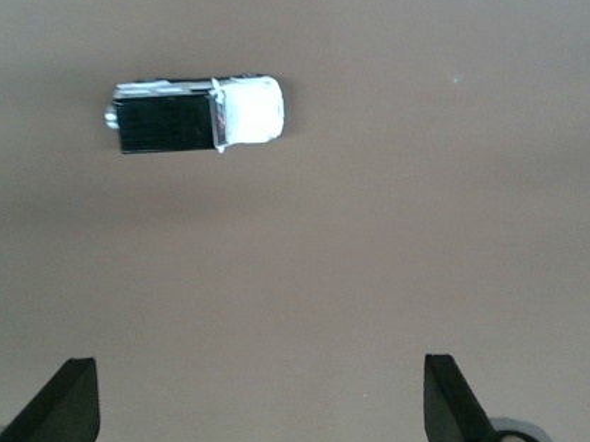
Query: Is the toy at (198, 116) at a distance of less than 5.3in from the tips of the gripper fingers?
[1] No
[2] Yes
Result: [1] No
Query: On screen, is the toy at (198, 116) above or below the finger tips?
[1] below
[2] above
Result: [2] above
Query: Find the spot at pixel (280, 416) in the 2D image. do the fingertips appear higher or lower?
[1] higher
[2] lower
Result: [1] higher
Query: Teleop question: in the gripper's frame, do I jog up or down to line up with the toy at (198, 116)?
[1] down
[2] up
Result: [2] up
